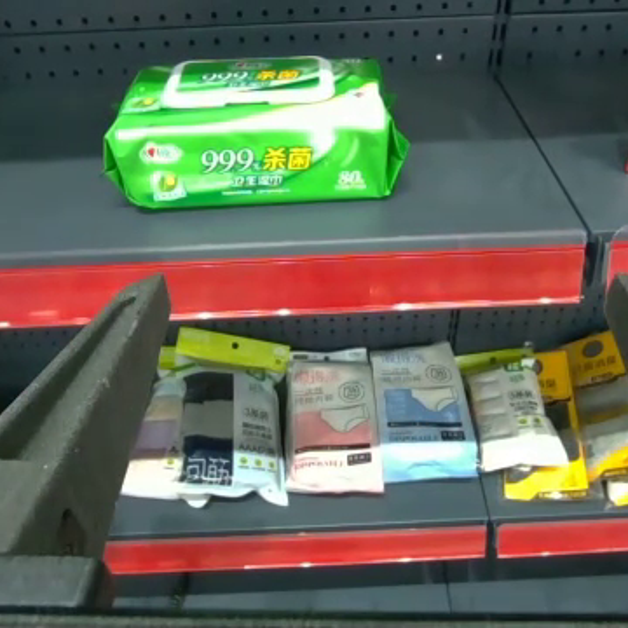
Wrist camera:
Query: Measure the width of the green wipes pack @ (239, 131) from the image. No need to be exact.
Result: 11 centimetres
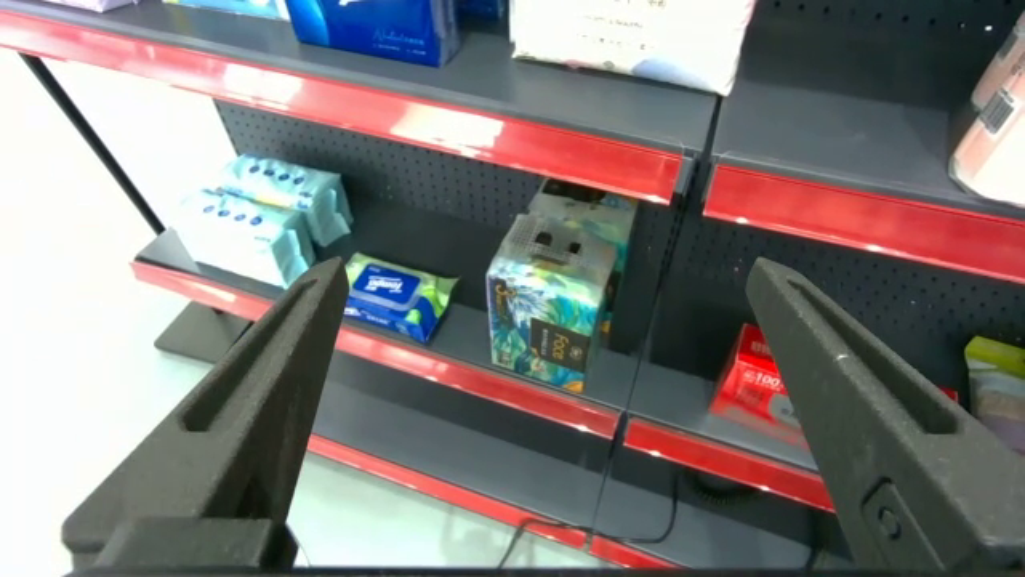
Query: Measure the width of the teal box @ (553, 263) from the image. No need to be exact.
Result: 13 centimetres
